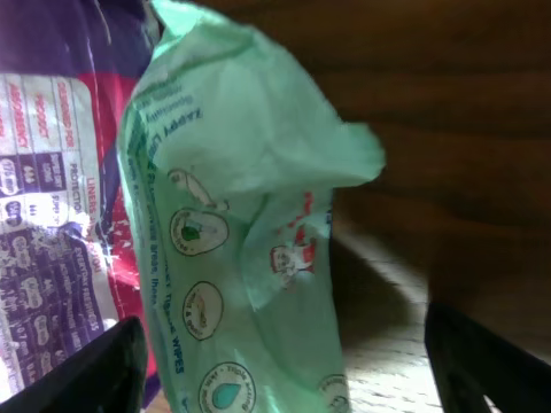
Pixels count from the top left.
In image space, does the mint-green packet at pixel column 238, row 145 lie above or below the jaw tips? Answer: Above.
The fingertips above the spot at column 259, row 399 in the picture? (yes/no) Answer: Yes.
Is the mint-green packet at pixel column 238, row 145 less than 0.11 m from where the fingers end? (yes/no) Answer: Yes.
